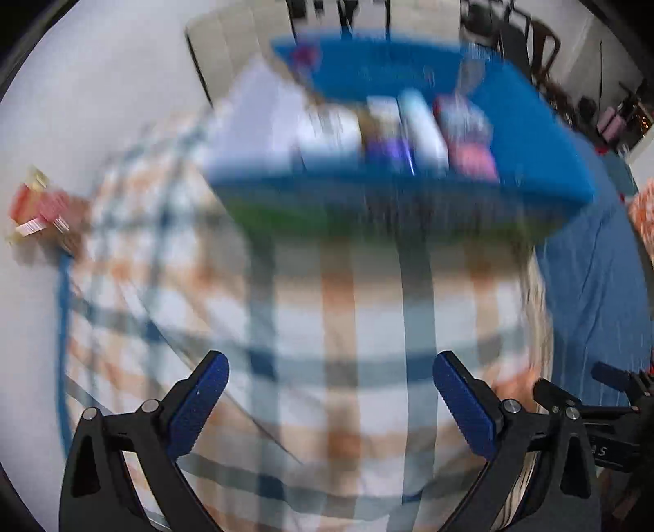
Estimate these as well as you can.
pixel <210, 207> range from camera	25.0 centimetres
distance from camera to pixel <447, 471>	15.9 centimetres
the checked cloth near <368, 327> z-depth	20.9 centimetres
